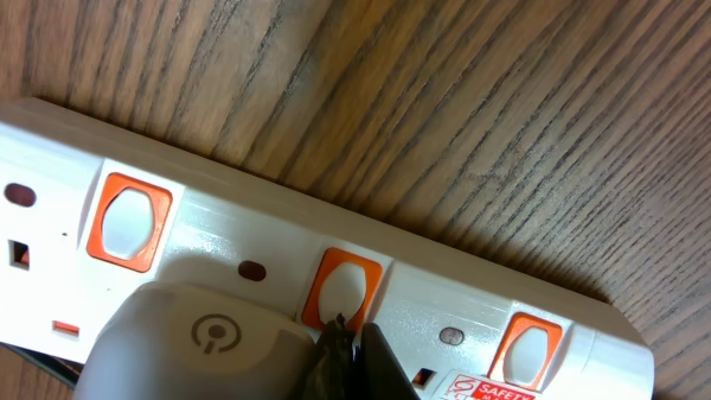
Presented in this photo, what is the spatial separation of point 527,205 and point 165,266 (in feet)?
0.328

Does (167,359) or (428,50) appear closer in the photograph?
(167,359)

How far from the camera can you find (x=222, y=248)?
9.5 cm

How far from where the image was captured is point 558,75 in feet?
0.313

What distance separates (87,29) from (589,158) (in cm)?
13.5

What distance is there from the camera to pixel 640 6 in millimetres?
88

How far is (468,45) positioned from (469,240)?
0.183ft

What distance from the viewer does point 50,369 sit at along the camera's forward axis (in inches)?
5.65

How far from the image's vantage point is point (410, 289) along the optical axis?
99mm

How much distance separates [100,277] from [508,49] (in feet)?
0.381

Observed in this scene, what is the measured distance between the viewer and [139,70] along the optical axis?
9.9 centimetres

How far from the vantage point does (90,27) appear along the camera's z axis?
95 millimetres

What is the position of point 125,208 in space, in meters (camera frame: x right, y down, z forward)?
(-0.055, 0.002, 0.092)

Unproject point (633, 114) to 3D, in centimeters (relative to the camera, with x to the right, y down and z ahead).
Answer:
(7.3, -2.2, 9.9)

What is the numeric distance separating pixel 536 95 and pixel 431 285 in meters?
0.056

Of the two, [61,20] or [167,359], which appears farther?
[61,20]

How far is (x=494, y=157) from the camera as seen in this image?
0.345 feet

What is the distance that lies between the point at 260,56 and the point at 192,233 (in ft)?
0.154

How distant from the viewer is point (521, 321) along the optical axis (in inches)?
4.07

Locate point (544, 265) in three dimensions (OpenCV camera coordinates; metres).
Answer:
(0.060, 0.021, 0.120)
